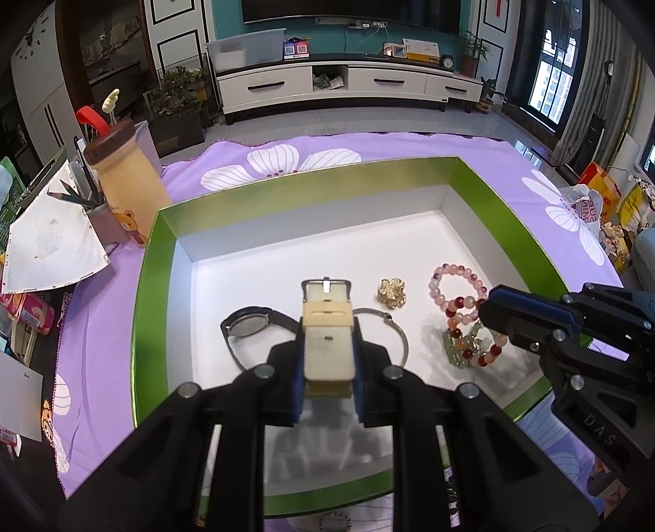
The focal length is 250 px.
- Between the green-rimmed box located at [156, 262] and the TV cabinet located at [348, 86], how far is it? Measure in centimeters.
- Roughly 172.7 cm in a straight line.
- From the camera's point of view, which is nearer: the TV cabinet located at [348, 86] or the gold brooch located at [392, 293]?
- That's the gold brooch.
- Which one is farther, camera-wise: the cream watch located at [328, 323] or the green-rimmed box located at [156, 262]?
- The green-rimmed box, it's more distant.
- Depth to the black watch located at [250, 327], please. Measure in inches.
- I'd say 6.7 in.
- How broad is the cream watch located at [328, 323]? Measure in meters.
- About 0.020 m across.
